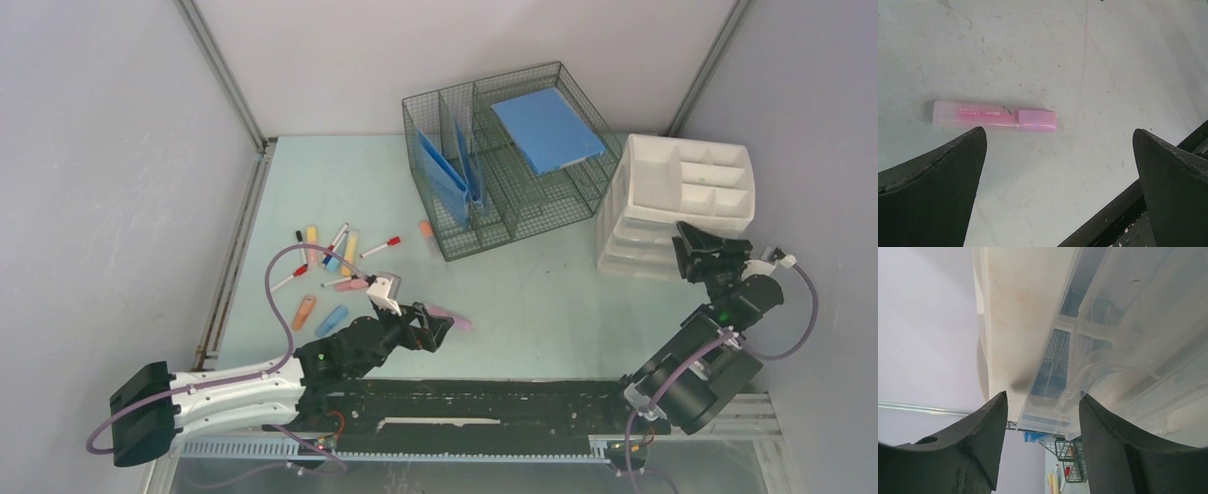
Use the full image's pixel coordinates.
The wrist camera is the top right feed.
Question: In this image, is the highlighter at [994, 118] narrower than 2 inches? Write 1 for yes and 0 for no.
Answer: 1

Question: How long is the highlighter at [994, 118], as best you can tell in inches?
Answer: 4.6 inches

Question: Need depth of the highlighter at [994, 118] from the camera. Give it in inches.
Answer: 9.3 inches

